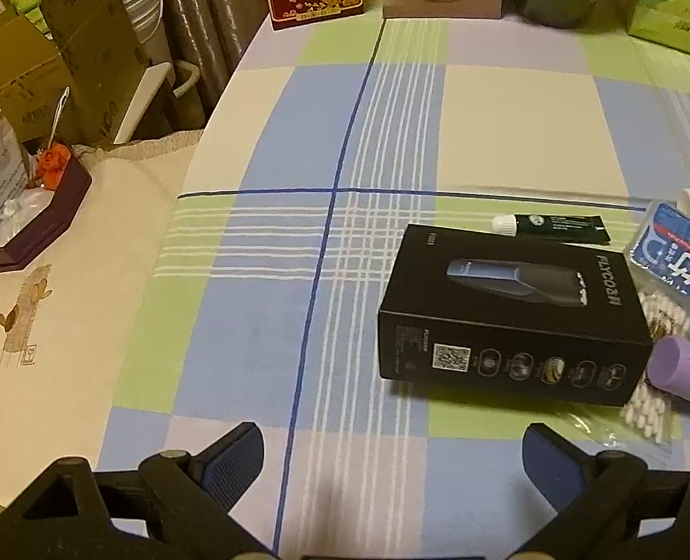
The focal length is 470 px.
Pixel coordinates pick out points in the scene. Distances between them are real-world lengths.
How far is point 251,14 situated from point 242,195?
1.37 metres

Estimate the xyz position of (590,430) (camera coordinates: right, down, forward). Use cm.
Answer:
(12.9, 7.9, 21.8)

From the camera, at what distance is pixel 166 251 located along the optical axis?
334 millimetres

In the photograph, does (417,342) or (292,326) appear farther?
(292,326)

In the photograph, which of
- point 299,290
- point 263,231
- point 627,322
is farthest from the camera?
point 263,231

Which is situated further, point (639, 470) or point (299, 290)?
point (299, 290)

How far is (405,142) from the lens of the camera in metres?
0.36

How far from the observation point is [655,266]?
0.784ft

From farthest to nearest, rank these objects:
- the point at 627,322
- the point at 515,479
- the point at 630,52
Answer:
1. the point at 630,52
2. the point at 515,479
3. the point at 627,322

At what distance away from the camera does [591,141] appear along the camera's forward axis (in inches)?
13.36

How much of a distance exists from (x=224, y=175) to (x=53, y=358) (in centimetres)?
49.2

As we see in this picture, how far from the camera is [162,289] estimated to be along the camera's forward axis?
0.32m

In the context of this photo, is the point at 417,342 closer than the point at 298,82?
Yes

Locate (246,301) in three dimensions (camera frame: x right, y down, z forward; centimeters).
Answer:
(-6.3, 1.3, 29.9)

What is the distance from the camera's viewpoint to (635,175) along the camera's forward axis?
0.32 metres

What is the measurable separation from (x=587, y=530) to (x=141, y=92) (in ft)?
4.39

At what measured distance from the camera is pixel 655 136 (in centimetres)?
33.7

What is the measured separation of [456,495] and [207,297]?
197 mm

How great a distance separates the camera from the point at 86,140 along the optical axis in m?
0.94

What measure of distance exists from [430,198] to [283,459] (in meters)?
0.20

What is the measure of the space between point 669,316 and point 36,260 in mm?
941

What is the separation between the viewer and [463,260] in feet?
0.75

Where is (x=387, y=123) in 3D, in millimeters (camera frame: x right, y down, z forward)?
(33, -130, 376)
